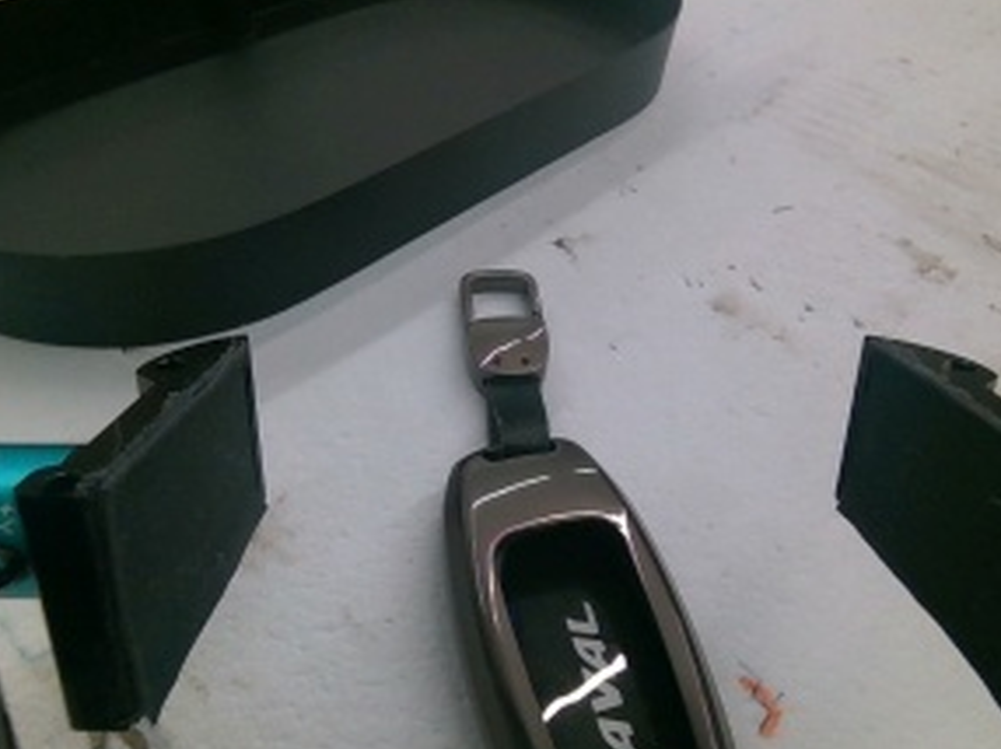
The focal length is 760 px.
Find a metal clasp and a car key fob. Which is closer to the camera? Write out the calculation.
Metal clasp: pixel (505, 337), depth ≈ 19.5 cm
Car key fob: pixel (593, 684), depth ≈ 12.7 cm
Compare the depths: 12.7 < 19.5
Answer: car key fob
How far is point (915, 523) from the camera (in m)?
0.088
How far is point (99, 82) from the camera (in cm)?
26.8
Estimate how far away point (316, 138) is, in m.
0.259
